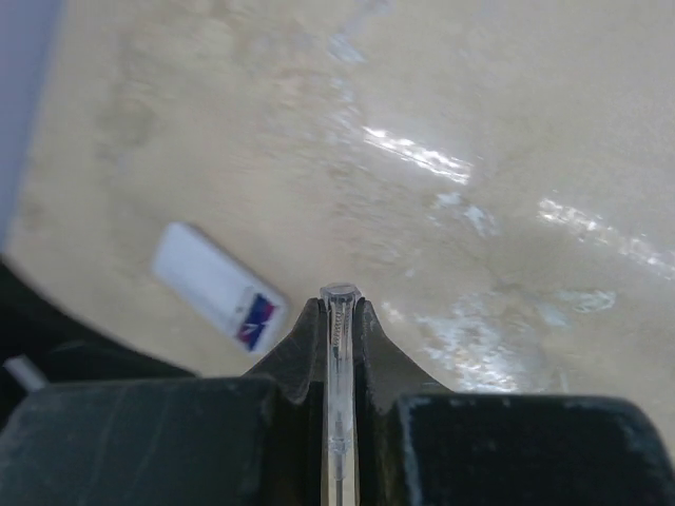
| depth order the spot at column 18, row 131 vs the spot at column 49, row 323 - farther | The spot at column 18, row 131 |
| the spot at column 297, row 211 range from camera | 31.9 centimeters |
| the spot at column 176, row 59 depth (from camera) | 36.6 centimeters |
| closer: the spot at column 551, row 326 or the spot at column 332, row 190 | The spot at column 551, row 326 |
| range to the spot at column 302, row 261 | 31.9 centimeters |
